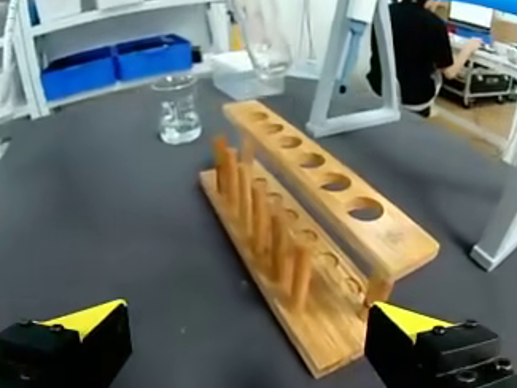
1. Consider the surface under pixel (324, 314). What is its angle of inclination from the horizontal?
1 deg
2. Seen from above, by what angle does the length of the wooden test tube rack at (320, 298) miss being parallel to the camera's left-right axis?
66 deg
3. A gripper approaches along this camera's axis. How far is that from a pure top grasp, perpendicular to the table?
55 deg
